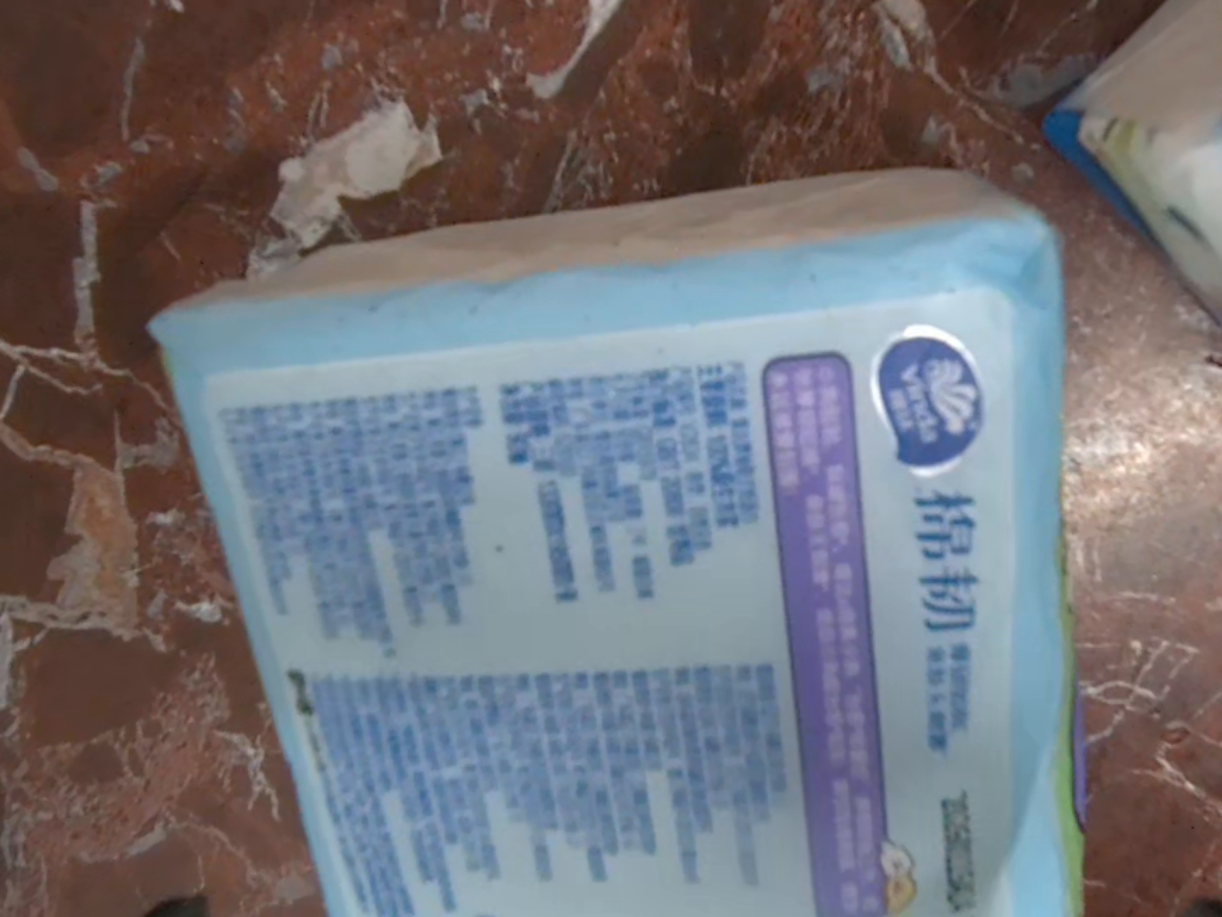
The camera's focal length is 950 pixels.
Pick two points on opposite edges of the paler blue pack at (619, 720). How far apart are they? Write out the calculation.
Actual span ≈ 9.5 cm
Edge pixels: (282, 733), (1069, 703)
Span in pixels = √((1069 − 282)² + (733 − 703)²) = 788 px
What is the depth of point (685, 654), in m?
0.103
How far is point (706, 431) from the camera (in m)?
0.096
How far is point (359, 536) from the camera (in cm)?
10.5
